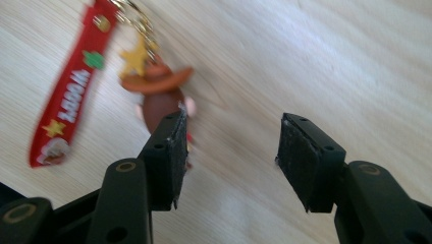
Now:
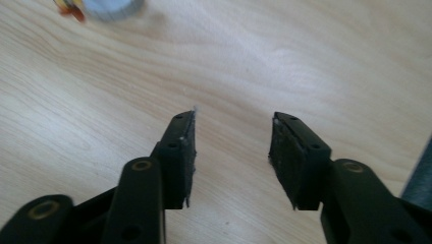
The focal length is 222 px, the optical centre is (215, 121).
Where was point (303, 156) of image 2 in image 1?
on the gripper
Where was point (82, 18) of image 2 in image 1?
out of view
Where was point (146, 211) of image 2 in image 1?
on the gripper
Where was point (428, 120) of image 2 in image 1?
out of view
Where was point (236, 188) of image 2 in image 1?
[338, 140]
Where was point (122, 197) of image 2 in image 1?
on the gripper
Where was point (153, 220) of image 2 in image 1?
on the gripper
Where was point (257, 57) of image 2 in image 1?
out of view
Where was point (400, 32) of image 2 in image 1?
out of view
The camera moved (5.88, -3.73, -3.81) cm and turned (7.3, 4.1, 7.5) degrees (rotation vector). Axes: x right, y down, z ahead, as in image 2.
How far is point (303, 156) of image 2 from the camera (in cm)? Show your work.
In image 1: it moves with the camera, so can't triangulate
Depth ≈ 7.5 cm
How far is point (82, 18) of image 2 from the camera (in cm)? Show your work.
In image 1: out of view, so can't triangulate
Depth ≈ 17.8 cm
